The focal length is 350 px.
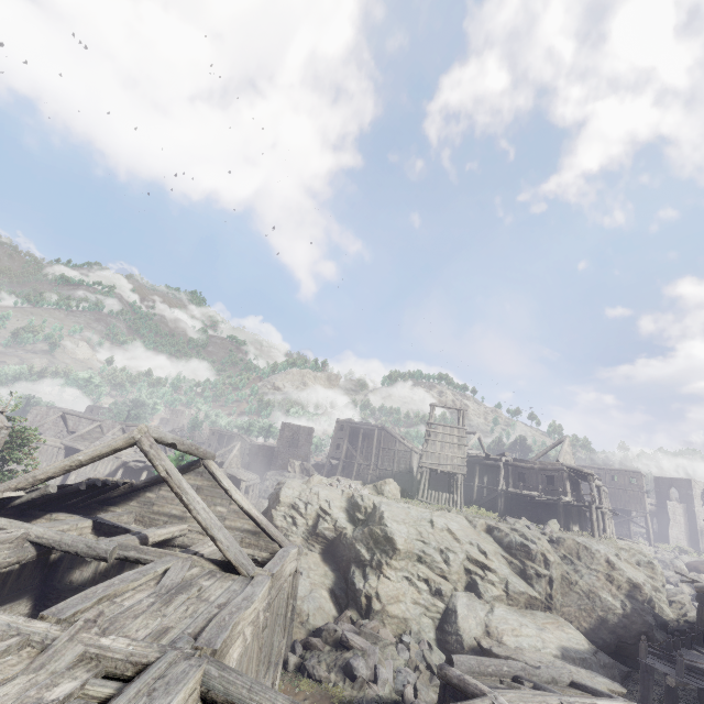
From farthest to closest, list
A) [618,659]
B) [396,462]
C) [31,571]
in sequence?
[396,462]
[618,659]
[31,571]

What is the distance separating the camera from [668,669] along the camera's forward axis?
13570 mm

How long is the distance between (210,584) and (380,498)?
16.8m

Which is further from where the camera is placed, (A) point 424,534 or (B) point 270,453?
(B) point 270,453

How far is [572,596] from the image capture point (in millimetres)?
20469

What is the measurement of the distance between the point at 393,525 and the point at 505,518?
964 centimetres

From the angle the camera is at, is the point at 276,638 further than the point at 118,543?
Yes

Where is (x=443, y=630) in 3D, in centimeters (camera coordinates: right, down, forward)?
(452, 1373, 1733)

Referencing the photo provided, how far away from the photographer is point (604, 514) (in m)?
32.3

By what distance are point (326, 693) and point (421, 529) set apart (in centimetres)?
971

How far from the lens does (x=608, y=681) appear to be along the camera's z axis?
1359cm

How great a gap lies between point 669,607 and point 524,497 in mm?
11159

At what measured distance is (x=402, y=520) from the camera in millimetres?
21031

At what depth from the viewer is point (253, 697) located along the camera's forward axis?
15.7 ft

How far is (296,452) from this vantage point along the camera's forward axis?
6253 centimetres

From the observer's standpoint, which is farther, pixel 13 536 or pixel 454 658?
pixel 454 658

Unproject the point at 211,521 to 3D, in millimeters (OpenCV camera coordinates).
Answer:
(-3885, 4707, 9750)

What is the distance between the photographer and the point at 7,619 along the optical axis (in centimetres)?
513

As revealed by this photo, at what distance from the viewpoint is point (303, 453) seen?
62469mm

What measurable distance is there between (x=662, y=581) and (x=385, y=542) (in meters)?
22.2

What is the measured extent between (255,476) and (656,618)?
3864cm

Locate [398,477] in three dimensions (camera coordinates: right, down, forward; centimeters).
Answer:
(643, 1732, 4841)

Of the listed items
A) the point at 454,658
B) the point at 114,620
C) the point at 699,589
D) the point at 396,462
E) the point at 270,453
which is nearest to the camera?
the point at 114,620
